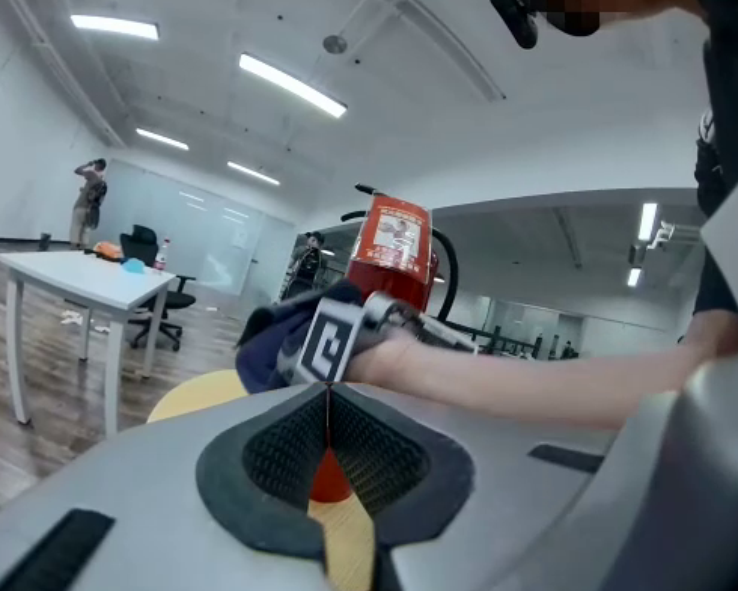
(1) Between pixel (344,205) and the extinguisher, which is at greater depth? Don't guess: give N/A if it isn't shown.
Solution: The farther one is pixel (344,205).
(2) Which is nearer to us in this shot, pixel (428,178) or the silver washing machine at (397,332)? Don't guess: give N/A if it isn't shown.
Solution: N/A
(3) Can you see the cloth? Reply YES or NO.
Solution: YES
